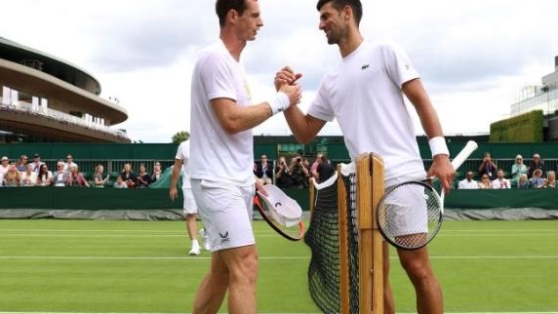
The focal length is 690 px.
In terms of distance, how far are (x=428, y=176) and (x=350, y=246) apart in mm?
769

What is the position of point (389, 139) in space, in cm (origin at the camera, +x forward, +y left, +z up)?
(398, -64, 10)

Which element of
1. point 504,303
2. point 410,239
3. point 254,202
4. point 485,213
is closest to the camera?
point 410,239

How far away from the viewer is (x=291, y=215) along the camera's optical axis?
4.48 m

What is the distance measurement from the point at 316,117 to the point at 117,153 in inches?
867

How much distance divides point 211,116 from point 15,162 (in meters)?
23.2

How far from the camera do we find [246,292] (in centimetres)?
388

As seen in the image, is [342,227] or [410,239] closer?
[410,239]

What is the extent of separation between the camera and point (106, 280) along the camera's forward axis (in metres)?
8.56

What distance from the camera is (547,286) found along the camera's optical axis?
7.71m

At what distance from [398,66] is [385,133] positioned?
38 centimetres

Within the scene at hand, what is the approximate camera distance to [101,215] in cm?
2013

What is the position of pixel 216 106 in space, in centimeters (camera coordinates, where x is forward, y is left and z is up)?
(391, 35, 28)

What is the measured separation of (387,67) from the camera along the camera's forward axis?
3.99 m

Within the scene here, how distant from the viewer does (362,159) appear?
11.4 feet

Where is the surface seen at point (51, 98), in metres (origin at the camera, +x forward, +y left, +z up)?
(77.46, 24.92, 6.32)

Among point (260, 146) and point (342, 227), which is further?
point (260, 146)

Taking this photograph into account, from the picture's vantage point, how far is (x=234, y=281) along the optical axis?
3.90 metres

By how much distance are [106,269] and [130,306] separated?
2.90m

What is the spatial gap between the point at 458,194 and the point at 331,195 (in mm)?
14389

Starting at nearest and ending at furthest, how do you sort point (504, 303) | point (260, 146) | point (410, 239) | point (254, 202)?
point (410, 239), point (254, 202), point (504, 303), point (260, 146)

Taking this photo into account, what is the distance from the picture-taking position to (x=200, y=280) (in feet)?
27.8
